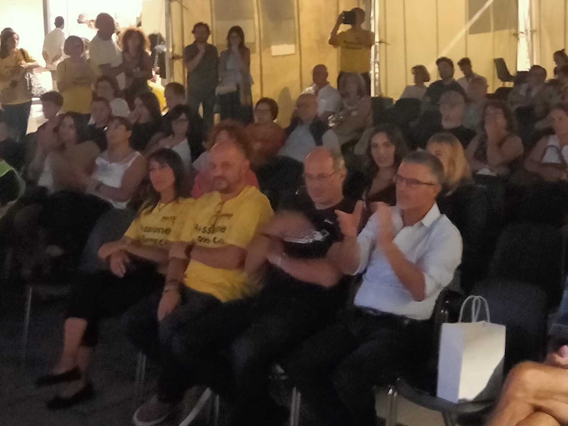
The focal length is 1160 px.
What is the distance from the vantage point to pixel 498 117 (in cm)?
643

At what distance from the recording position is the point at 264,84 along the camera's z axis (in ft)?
40.9

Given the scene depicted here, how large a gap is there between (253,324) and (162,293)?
599 mm

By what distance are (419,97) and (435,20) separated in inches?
115

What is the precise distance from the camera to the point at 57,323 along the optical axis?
6.25m

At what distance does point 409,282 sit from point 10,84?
8.19 meters

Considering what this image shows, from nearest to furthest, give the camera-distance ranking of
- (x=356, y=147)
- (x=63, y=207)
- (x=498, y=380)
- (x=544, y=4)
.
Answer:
(x=498, y=380)
(x=63, y=207)
(x=356, y=147)
(x=544, y=4)

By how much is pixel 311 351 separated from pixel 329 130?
3488 millimetres

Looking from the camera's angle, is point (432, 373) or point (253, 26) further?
point (253, 26)

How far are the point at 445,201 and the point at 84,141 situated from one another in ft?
8.36

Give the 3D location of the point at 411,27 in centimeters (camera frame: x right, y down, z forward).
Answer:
(142, -206, 1288)

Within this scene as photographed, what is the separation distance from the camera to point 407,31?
42.1 ft

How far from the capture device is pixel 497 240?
5.04 meters

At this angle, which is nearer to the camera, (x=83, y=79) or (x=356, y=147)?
(x=356, y=147)

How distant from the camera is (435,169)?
13.8ft

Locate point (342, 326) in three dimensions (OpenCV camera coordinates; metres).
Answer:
(0.21, 0.41, 4.22)

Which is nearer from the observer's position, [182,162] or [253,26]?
[182,162]

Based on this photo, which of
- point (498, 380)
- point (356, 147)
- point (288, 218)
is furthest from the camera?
point (356, 147)

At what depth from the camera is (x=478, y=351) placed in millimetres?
3535

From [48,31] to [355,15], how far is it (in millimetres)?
6971

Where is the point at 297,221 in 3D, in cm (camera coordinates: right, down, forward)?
(5, 3, 454)

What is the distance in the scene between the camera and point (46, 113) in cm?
790

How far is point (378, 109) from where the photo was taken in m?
8.98
